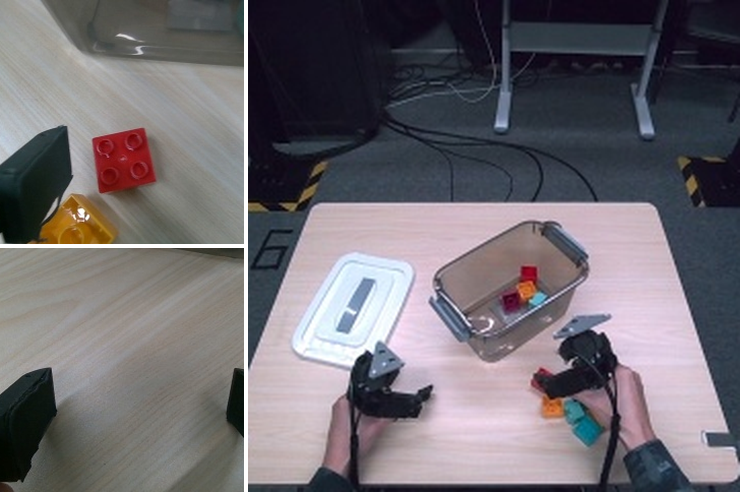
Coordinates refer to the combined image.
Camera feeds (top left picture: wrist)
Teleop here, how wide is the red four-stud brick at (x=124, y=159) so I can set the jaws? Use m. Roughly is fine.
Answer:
Maybe 0.03 meters.
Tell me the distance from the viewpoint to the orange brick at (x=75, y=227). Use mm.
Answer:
Depth: 113 millimeters.
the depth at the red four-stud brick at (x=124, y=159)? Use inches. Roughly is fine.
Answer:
5 inches, roughly.
